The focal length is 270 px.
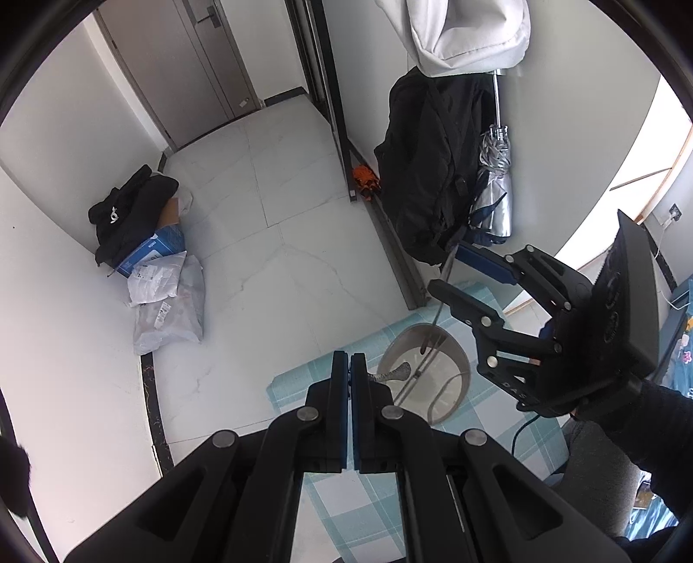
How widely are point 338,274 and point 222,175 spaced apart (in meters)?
1.069

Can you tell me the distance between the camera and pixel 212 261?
1.118m

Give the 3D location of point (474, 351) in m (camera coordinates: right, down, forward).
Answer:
(0.223, 0.095, 0.417)

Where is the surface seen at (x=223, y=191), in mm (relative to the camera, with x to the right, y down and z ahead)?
(-700, -595, 1326)

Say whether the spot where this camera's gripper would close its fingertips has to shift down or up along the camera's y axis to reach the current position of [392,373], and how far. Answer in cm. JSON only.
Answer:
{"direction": "down", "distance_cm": 5.2}

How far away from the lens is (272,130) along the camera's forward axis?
1543 mm

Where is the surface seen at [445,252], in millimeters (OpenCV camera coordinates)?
(200, -87, 505)

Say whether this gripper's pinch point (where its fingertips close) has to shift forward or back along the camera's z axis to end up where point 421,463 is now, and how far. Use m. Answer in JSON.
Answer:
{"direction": "back", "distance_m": 0.074}

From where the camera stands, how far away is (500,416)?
0.362 metres

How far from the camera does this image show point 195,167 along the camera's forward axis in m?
1.518

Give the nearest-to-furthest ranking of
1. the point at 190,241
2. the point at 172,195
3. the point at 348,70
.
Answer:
the point at 348,70 < the point at 172,195 < the point at 190,241

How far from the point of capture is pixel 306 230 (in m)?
1.106

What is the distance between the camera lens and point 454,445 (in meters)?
0.067

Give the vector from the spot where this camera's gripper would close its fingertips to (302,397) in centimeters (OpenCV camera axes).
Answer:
(-7.4, 13.8, 29.7)

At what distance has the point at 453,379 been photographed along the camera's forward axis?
30.6 centimetres

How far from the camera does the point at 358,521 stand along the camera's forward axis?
12.67 inches

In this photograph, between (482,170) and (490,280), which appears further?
(490,280)

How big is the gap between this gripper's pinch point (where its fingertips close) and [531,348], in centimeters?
12.2

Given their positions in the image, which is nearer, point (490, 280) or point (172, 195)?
point (490, 280)

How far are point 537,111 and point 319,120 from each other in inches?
64.05

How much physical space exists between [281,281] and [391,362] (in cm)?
80.8

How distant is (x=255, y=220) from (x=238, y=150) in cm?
75.8

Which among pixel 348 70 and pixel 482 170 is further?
pixel 348 70

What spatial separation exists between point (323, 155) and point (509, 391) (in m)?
1.457

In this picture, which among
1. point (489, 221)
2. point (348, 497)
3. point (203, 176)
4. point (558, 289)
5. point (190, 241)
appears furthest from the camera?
point (203, 176)

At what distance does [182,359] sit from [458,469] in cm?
115.1

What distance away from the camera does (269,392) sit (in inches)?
17.22
